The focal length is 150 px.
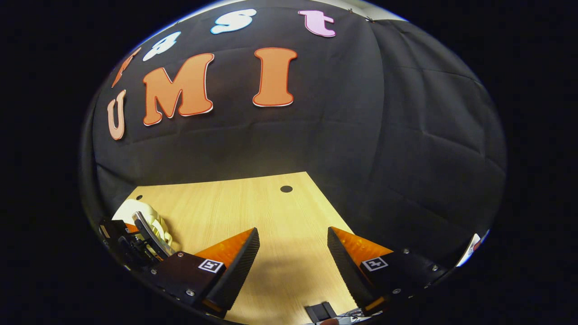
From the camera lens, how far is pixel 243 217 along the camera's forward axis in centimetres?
44.5

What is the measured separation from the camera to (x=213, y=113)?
1.578 ft

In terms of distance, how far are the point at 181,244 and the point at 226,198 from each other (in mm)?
289

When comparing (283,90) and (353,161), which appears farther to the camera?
(353,161)

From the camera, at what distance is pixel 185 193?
541 mm

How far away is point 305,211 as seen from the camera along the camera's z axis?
0.483m

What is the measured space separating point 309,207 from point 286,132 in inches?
14.53

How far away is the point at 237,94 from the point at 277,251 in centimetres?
61.1

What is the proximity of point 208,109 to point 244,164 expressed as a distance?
330mm

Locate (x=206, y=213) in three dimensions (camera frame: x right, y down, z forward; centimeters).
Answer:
(-30.6, 19.5, 44.4)

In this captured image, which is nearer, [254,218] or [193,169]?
[254,218]

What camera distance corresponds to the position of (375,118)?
0.554 metres

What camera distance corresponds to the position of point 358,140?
66.1 centimetres

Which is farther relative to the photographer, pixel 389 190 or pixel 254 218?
pixel 389 190

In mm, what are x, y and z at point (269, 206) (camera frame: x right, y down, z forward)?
(-73, 165, 512)

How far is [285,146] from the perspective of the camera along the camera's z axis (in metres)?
0.664

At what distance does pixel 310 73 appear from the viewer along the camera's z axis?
0.493 m

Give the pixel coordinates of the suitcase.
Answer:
[144, 216]
